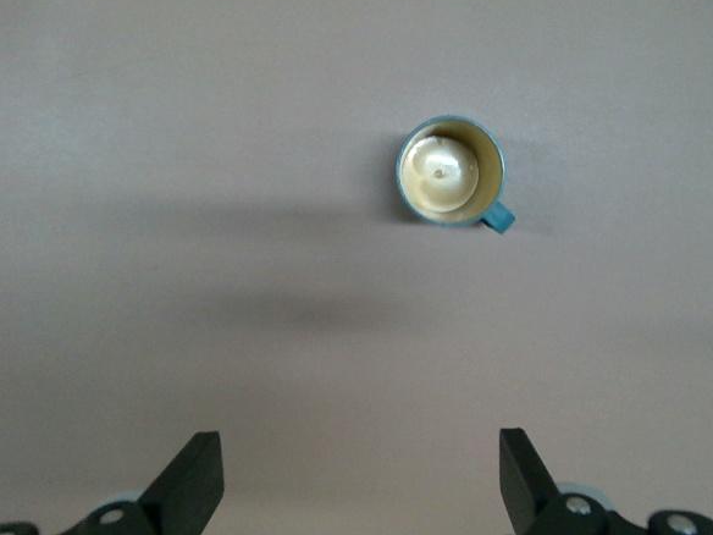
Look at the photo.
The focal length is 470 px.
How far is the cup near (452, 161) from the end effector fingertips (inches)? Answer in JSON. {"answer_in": 12.8}
